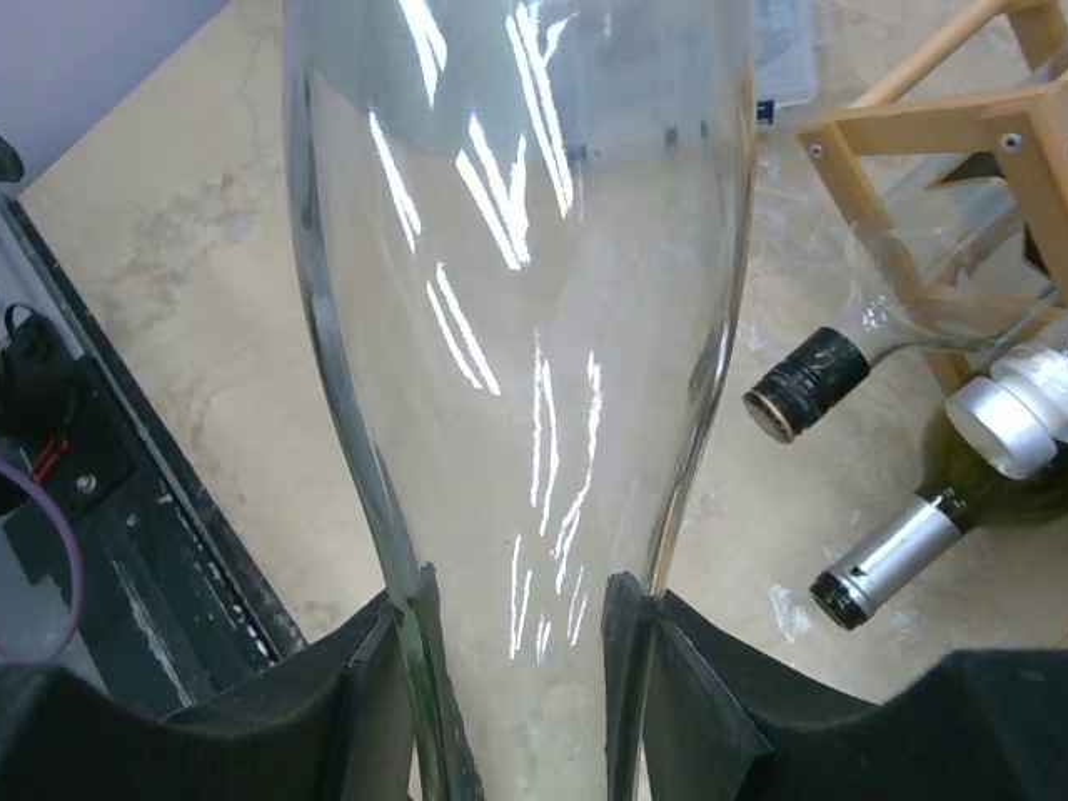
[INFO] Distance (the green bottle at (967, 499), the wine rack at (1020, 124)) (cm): 17.2
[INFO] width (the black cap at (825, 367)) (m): 0.028
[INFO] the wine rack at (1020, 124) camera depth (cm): 23.1
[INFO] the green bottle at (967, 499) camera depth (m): 0.331
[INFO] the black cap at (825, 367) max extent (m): 0.050
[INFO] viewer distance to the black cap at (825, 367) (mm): 298
